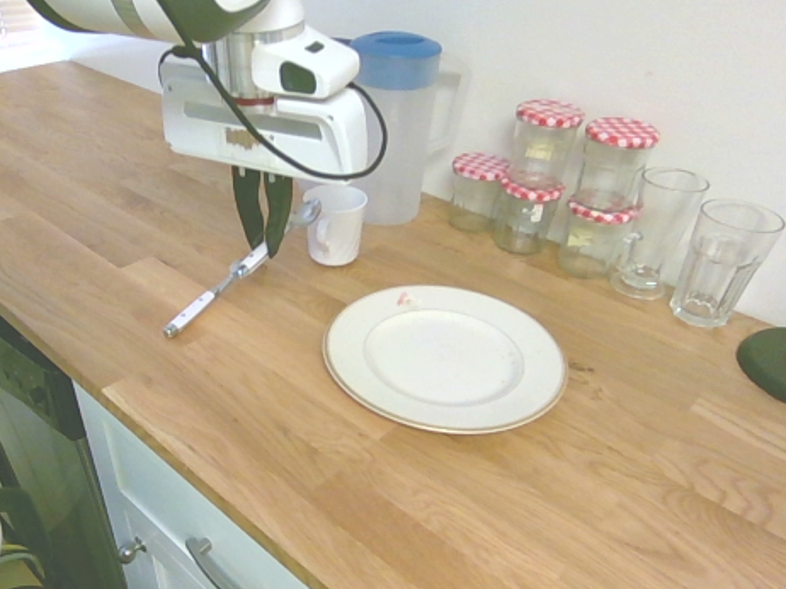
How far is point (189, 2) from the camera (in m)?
0.425
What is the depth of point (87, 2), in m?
0.458
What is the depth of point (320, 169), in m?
0.581
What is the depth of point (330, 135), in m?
0.556
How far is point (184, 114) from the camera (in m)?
0.615
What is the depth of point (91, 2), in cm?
45.7
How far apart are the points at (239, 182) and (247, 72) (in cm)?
12.3
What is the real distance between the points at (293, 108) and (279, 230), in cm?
13.7
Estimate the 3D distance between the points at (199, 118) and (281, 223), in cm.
12.3
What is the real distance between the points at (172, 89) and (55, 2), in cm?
14.2
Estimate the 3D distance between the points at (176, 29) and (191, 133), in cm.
17.9
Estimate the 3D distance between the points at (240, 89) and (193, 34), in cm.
9.9
